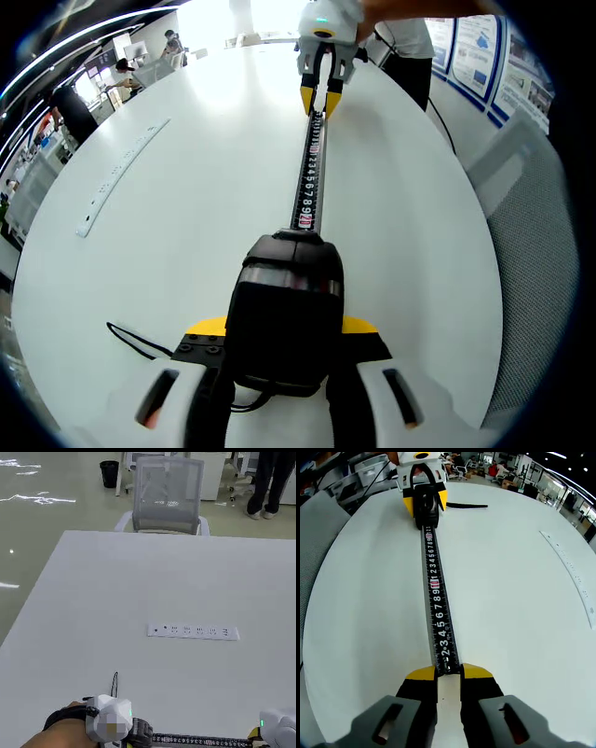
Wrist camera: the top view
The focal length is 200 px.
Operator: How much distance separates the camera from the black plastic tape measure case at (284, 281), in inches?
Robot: about 2.6 inches
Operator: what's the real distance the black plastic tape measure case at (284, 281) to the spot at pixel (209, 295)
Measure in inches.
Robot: about 4.2 inches
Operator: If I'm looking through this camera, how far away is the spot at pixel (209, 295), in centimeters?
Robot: about 14.3 centimeters
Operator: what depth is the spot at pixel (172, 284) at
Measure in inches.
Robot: about 5.8 inches
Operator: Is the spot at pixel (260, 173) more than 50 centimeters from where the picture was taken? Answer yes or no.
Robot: no
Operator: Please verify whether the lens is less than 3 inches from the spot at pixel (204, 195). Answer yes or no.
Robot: no
